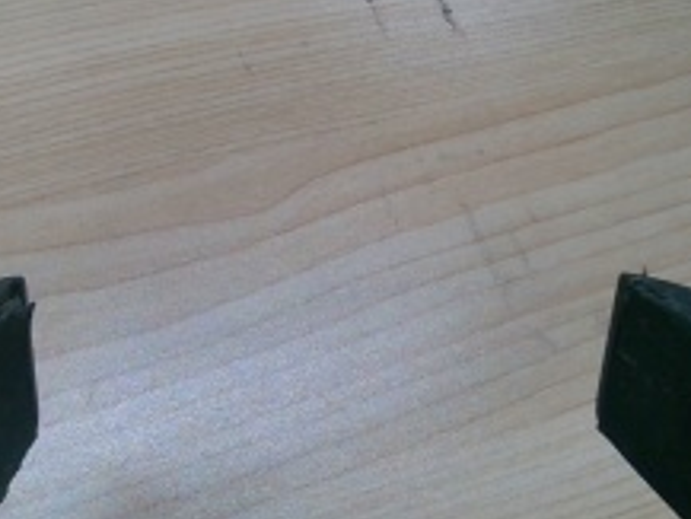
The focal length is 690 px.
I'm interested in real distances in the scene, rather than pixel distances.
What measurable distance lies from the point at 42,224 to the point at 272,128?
6.6cm

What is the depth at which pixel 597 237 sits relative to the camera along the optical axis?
0.19m

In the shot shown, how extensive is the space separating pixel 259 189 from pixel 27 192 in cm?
6.0

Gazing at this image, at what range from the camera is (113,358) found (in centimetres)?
15.5

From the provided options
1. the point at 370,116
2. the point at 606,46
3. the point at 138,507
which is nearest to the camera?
the point at 138,507

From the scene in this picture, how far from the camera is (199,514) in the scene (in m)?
0.14

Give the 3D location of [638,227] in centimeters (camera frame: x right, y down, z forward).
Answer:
(7.4, -0.8, 19.2)

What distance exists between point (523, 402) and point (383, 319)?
0.04 m

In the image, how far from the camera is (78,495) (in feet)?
0.46

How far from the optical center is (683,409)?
0.289 ft

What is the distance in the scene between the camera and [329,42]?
0.20 metres

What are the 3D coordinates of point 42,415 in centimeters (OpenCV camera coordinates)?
(-6.8, 3.5, 14.7)

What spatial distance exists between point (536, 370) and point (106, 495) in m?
0.10

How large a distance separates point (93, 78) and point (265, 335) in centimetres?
8.9

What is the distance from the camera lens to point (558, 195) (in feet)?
0.63

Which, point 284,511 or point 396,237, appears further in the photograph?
point 396,237

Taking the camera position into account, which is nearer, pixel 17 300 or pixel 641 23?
pixel 17 300

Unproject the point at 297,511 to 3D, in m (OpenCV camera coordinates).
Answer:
(-0.011, 0.054, 0.148)

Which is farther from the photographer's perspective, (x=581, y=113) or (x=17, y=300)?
(x=581, y=113)

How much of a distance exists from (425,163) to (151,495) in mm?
109

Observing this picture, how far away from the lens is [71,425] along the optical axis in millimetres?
147

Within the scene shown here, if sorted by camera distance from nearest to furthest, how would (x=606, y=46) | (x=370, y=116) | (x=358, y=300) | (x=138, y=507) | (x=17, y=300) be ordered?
(x=17, y=300), (x=138, y=507), (x=358, y=300), (x=370, y=116), (x=606, y=46)

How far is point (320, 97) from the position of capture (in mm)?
195
